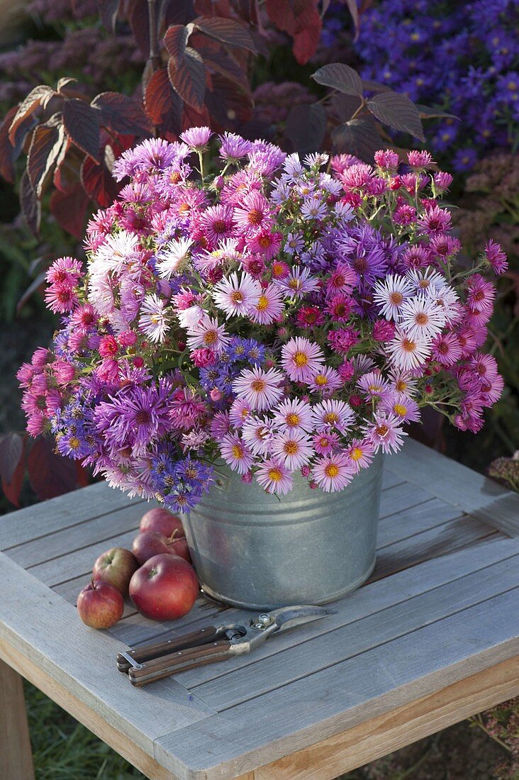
Operator: i need the depth for the bouquet of asters
(Unit: m)
Robot: 1.39 m.
Operator: The wooden shear handle at pixel 178,662 — depth in m?
Robot: 1.49 m.
Operator: Based on this photo, what's the distance between the red apple at pixel 164,587 and the galvanized metal bucket at pixel 284,540 in m?
Robot: 0.13 m.
